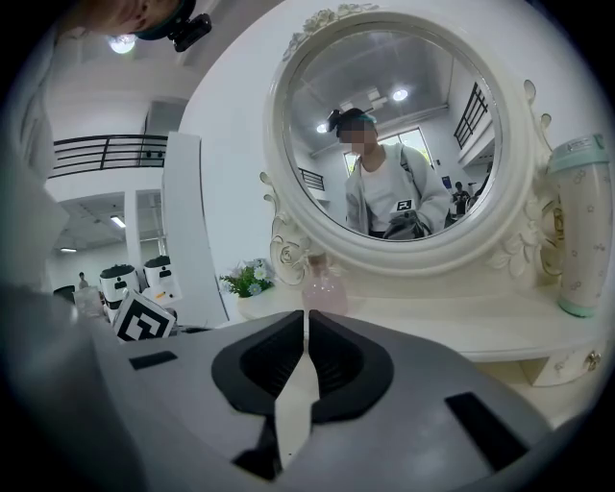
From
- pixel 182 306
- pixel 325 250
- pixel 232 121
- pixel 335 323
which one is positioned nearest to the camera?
pixel 335 323

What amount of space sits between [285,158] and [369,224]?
0.797 ft

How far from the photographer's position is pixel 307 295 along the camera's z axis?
0.229m

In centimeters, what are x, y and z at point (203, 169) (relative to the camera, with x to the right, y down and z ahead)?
(-70.8, -49.0, 78.5)

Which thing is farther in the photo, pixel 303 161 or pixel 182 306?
pixel 182 306

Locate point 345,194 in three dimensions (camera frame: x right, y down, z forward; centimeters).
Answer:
(7.0, -9.3, 26.7)

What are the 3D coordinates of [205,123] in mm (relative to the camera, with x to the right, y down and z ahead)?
(-769, -884, 752)

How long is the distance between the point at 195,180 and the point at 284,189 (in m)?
0.925

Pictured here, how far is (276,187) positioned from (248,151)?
0.865 feet

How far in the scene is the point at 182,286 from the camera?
0.691m

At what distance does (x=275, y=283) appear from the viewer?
0.406 meters

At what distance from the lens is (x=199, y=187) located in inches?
32.30

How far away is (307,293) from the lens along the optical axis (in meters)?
0.230

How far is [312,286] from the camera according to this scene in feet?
0.737

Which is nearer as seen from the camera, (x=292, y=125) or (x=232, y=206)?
(x=292, y=125)

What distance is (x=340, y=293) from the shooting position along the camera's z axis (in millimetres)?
216

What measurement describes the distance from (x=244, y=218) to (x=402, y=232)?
50.2 cm

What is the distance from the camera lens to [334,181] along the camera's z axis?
276mm

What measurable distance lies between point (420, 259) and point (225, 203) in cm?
72.8

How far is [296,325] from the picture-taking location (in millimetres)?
95

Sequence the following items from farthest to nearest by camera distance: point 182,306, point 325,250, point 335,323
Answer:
point 182,306
point 325,250
point 335,323

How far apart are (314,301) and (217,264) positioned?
823 mm

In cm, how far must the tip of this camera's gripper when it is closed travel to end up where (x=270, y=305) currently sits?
22.6

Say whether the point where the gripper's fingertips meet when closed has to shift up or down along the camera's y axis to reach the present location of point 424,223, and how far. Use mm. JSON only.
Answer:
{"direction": "up", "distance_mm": 83}

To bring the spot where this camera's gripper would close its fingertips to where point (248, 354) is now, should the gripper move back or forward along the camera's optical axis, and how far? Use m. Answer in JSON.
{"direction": "back", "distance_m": 0.055}

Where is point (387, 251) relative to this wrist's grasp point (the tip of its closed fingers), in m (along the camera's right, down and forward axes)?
(0.128, -0.040, 0.100)

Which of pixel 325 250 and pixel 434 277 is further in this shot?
pixel 325 250
